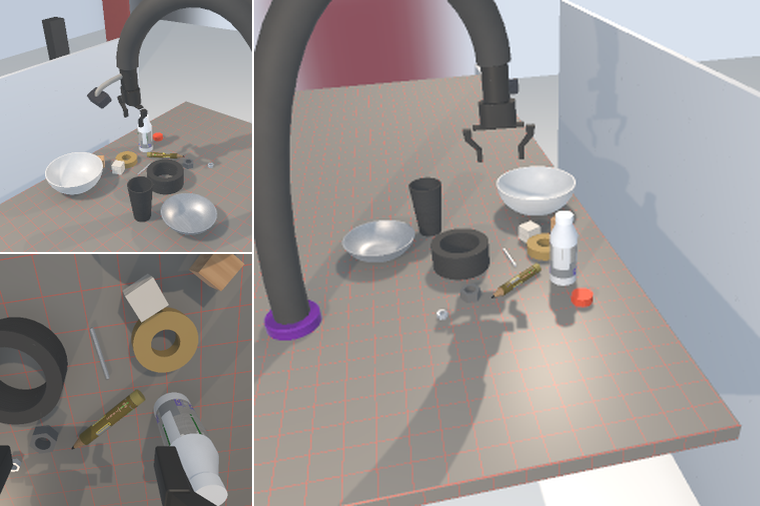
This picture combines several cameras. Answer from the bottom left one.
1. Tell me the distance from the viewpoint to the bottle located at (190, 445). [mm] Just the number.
260
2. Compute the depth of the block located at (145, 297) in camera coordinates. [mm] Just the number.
248
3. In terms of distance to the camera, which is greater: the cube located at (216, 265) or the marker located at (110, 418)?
marker
